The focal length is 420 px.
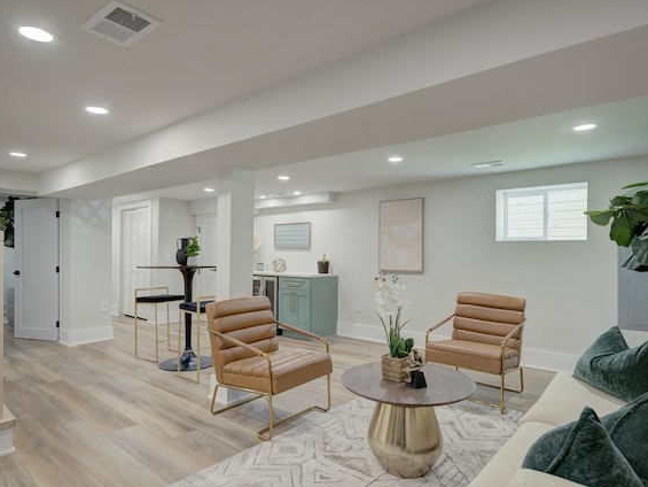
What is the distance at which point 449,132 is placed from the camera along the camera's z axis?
98.4 inches

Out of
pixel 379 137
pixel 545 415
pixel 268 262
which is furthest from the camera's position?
pixel 268 262

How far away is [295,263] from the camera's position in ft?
23.7

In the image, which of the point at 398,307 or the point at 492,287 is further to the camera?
the point at 492,287

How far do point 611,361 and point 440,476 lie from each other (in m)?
1.20

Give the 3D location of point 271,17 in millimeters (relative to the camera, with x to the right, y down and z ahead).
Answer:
(-225, -955, 1783)

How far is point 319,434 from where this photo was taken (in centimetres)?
294

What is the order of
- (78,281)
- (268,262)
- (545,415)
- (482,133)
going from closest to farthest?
(545,415) → (482,133) → (78,281) → (268,262)

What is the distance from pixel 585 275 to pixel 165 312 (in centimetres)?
650

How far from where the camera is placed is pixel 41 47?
80.9 inches

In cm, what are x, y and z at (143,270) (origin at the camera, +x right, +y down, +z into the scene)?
(-332, 50, 758)

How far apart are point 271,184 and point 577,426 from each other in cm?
495

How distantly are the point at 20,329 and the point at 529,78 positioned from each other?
6.87 meters

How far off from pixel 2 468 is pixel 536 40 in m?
3.51

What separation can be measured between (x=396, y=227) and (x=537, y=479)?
485 cm

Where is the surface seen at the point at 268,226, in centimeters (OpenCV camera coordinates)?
(-101, -30, 759)

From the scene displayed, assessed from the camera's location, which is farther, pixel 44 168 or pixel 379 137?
pixel 44 168

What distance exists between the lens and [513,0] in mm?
1617

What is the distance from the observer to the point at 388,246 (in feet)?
19.8

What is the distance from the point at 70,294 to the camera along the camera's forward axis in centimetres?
564

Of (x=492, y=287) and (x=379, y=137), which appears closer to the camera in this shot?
(x=379, y=137)

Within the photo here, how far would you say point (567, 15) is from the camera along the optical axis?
1501mm

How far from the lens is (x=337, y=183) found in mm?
5743
